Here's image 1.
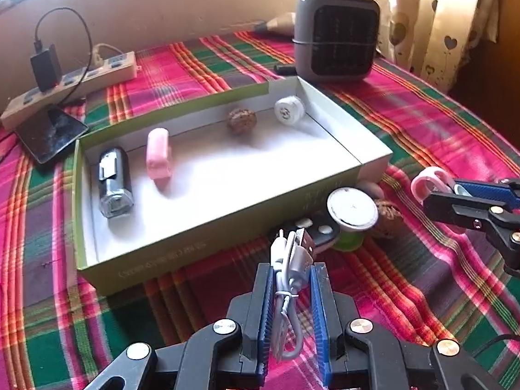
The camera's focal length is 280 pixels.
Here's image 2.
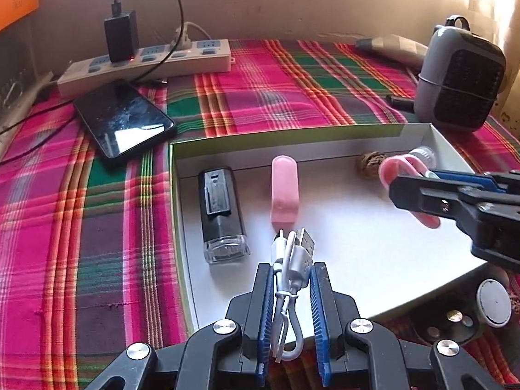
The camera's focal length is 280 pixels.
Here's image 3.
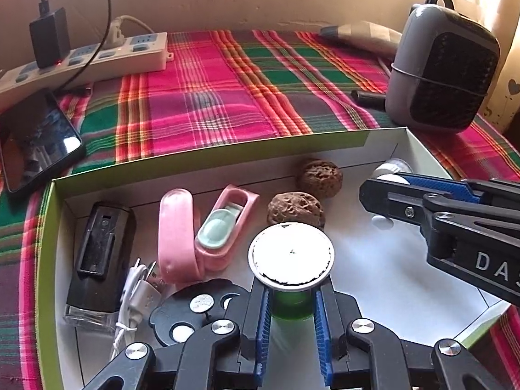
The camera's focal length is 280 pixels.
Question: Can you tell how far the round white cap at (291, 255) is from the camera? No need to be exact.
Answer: 0.11 m, roughly.

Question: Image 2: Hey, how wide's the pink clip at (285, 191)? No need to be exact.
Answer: About 0.02 m.

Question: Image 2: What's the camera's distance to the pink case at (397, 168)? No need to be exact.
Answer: Roughly 0.15 m from the viewpoint.

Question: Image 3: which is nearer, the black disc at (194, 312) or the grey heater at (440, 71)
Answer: The black disc, by the look of it.

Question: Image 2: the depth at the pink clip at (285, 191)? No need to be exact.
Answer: The depth is 0.18 m.

